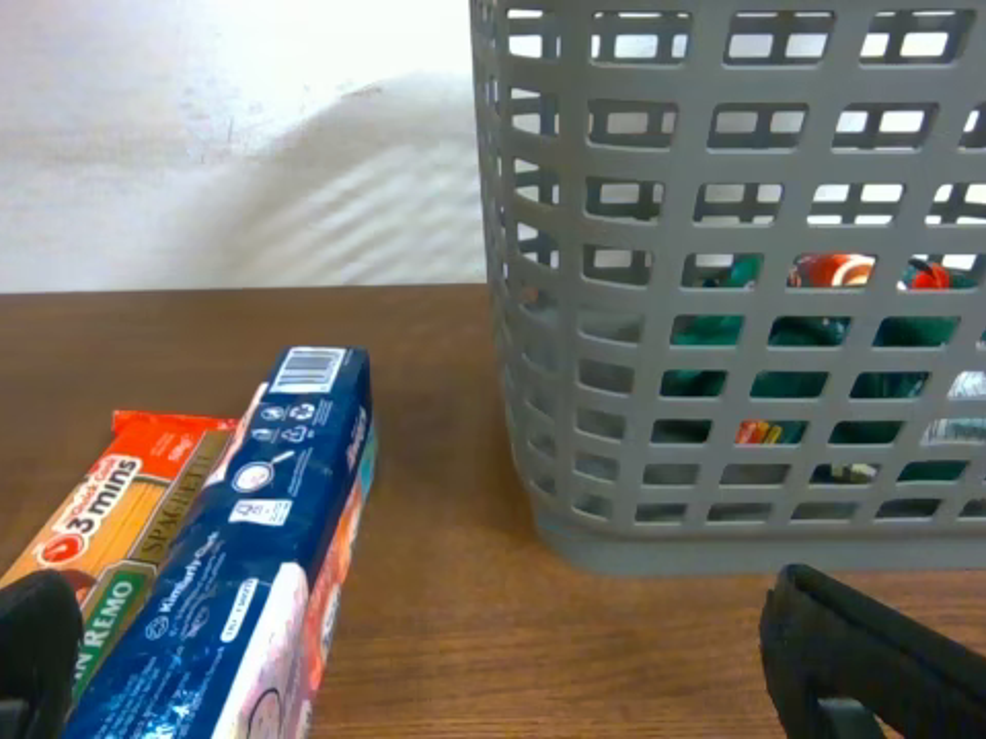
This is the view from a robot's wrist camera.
Prompt: how much do we shift the wrist sideways to center the fingers on the basket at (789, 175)
Response: right 10.1 cm

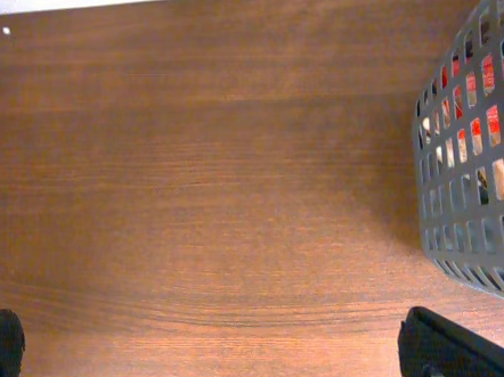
Prompt: how much do we shift the wrist sideways to center the fingers on the basket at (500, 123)
Response: right 17.3 cm

